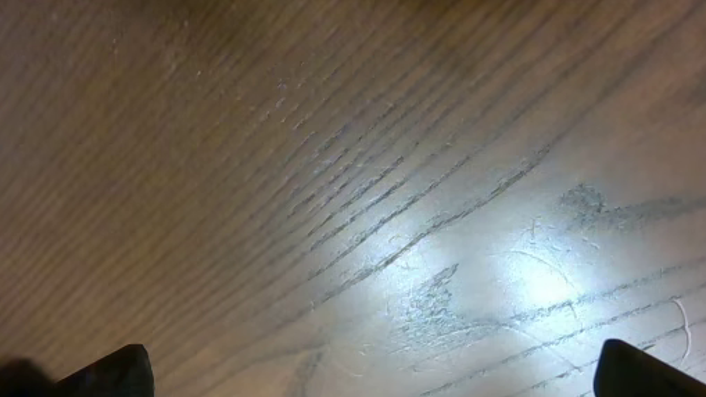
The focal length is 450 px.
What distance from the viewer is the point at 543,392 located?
19.7 cm

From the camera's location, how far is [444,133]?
0.519 ft

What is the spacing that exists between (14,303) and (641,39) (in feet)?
0.923

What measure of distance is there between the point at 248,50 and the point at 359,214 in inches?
2.78

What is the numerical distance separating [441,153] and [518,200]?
0.111 ft

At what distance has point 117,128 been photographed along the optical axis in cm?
17.4

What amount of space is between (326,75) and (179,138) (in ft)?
0.202

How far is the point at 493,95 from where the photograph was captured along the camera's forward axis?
0.496ft

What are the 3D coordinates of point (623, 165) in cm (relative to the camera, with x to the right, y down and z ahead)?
(9.5, -1.1, 15.4)

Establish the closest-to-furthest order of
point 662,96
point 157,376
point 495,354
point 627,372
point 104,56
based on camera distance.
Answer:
point 627,372 → point 662,96 → point 104,56 → point 495,354 → point 157,376

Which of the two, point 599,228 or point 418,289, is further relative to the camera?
point 418,289

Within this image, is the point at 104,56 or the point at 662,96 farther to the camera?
the point at 104,56

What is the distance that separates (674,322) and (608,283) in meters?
0.034

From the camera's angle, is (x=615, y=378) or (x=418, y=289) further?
(x=418, y=289)

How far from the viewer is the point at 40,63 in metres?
0.168

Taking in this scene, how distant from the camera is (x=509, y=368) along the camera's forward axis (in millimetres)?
194

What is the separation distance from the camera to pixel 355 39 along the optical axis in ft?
0.494

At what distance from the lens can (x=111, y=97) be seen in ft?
0.557

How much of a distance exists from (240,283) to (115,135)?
0.251 feet

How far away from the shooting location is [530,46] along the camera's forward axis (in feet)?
0.472

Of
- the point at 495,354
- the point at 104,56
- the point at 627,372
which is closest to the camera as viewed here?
the point at 627,372

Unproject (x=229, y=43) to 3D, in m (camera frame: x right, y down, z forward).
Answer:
(-0.042, -0.053, 0.157)

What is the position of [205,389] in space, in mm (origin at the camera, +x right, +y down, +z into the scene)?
(-73, 95, 223)
